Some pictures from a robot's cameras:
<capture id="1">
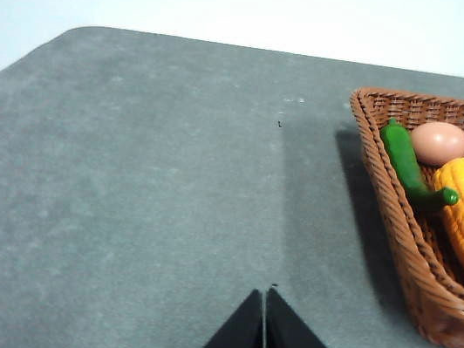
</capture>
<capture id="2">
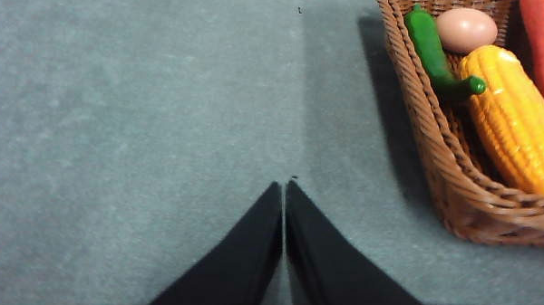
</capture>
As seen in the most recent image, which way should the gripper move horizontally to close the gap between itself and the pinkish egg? Right.
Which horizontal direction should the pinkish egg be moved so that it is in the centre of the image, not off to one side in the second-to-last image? Left.
